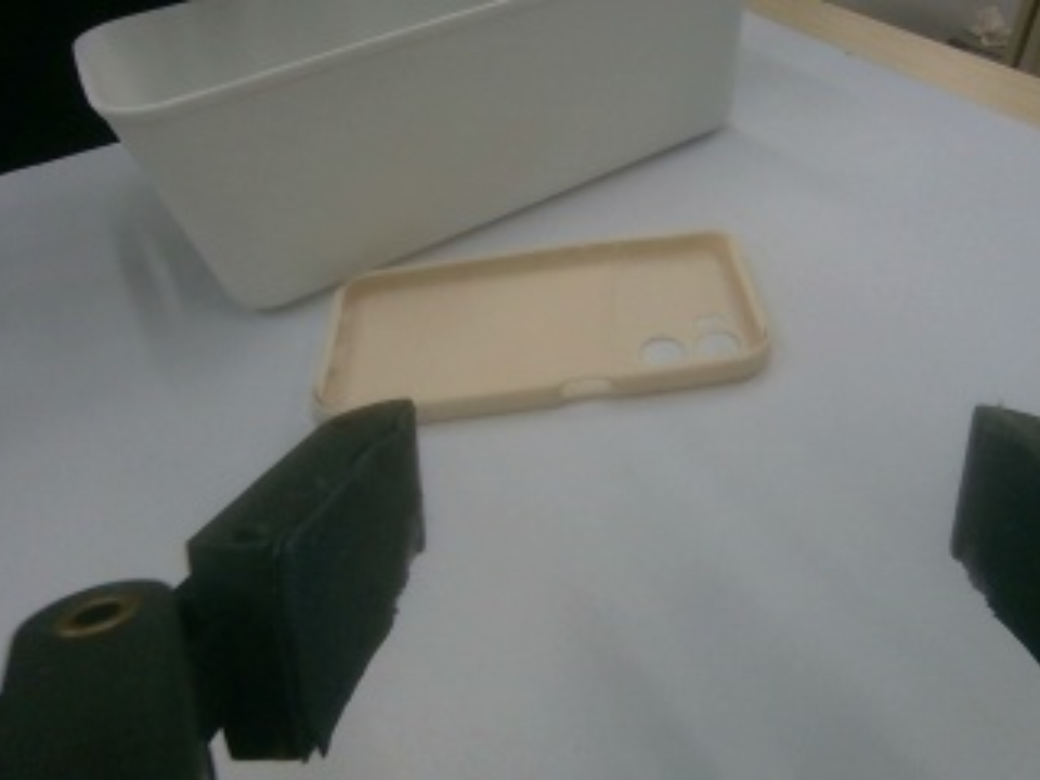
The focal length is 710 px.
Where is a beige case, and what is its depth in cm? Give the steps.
Location: (544, 326)
Opposite edges: (325, 358), (757, 300)
Size in the image = √((757 - 325)² + (358 - 300)²) = 436 px
True size ≈ 17.0 cm
Distance from the camera = focal length · true size / size in the image = 710 · 17.0 / 436 = 27.7 cm
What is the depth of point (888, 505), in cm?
21.9
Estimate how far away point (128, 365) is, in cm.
28.3
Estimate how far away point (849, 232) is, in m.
0.31
